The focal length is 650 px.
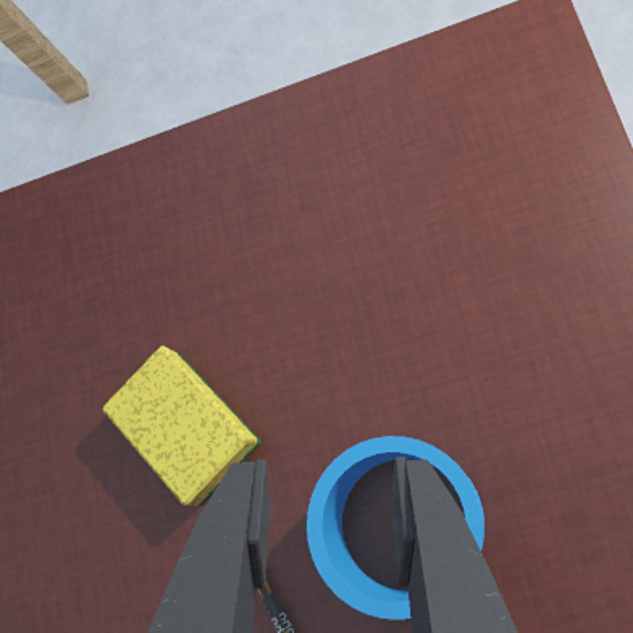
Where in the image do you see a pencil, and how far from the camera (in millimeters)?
[285,630], 370 millimeters

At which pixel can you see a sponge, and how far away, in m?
[180, 427], 0.406 m

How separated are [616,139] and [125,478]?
1.258ft

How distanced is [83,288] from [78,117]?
1473mm

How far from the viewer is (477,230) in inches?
16.46

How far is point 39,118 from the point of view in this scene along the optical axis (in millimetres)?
1825

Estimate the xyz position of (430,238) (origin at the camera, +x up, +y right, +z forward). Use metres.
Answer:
(0.050, 0.074, 0.425)

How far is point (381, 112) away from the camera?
0.46 metres

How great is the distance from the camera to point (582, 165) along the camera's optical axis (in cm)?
41.2

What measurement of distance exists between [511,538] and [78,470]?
0.28 metres

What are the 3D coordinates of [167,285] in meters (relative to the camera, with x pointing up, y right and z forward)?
(0.021, -0.104, 0.466)

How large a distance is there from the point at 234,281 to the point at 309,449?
12.7 centimetres

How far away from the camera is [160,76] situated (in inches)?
69.23

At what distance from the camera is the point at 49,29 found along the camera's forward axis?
190.5 cm

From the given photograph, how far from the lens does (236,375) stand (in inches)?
17.04

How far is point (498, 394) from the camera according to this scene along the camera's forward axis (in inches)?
15.16
